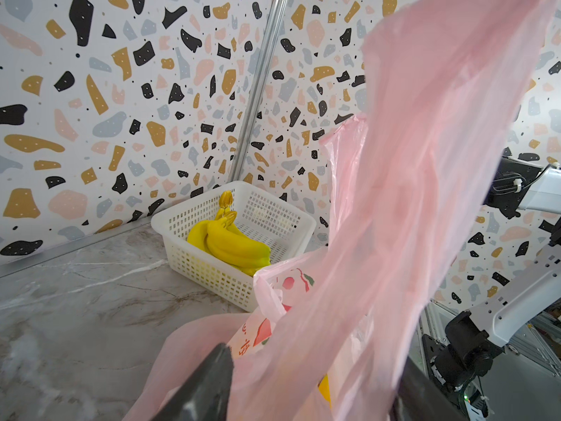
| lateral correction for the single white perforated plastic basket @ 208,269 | Left. |
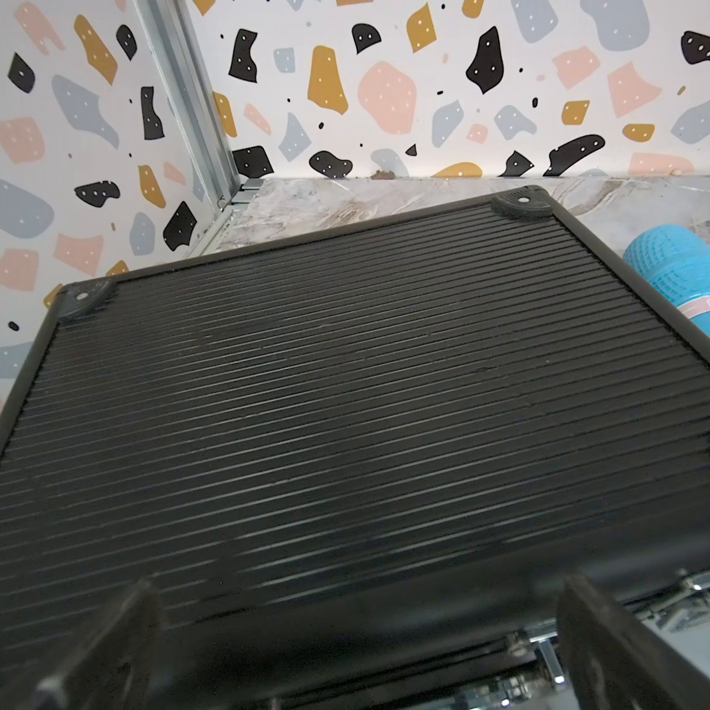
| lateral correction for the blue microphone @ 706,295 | Right. |
